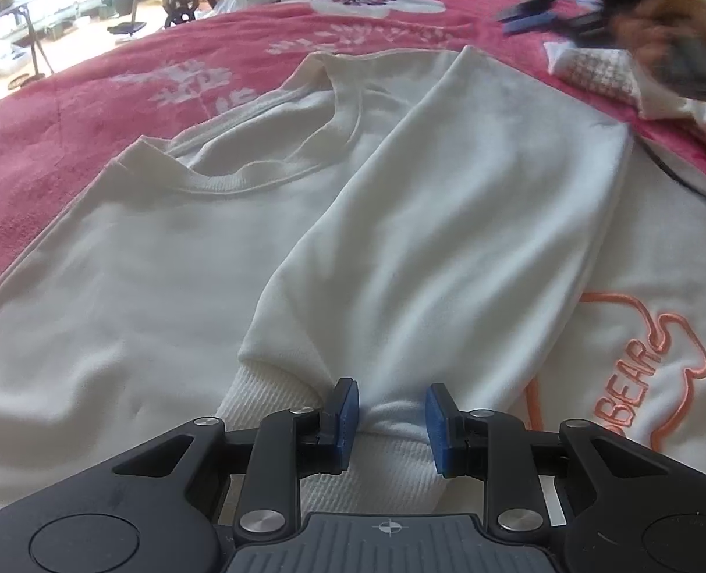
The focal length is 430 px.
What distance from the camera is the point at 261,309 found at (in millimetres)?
175

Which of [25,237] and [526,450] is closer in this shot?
[526,450]

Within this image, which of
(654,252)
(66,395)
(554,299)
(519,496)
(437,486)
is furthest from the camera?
(654,252)

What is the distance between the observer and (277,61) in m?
0.361

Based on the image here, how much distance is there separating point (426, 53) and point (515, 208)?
0.224 m

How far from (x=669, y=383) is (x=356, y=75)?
30.9 centimetres

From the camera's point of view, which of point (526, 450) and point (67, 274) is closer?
point (526, 450)

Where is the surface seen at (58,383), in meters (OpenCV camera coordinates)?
(-0.142, 0.045, 0.171)

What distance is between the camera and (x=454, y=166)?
26.6 cm

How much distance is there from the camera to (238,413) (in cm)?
13.9

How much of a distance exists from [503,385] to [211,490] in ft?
0.402

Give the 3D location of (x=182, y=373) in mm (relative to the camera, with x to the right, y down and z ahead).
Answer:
(-72, 36, 173)

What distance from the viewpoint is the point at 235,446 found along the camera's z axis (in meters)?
0.091

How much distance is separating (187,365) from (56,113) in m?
0.312

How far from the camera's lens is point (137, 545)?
52mm

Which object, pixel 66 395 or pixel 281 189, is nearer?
pixel 66 395

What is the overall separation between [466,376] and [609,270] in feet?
0.397

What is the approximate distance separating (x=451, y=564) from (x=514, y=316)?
152 mm

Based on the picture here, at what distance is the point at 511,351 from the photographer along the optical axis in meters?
0.176

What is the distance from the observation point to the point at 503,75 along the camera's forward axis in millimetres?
372

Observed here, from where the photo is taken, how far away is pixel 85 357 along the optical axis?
0.179 m

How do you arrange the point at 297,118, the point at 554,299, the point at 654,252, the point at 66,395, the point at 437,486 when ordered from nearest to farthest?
the point at 437,486
the point at 66,395
the point at 554,299
the point at 654,252
the point at 297,118

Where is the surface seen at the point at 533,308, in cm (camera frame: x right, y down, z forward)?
(8.4, 1.0, 19.2)
